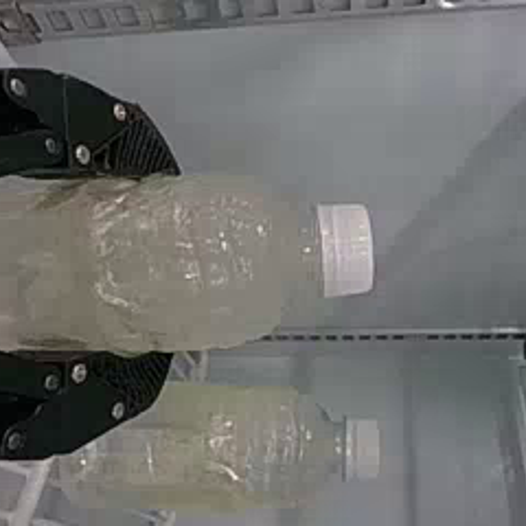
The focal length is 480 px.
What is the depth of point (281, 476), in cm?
22.2
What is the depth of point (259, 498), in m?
0.224
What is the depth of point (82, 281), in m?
0.136
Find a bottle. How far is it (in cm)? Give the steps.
Position in the image: (158, 264)
Endpoints: (154, 178), (154, 349)
Apparent span = 349 - 178 = 171 px
True span ≈ 5.3 cm
Depth = focal length × true span / apparent span = 480 × 5.3 / 171 = 14.9 cm
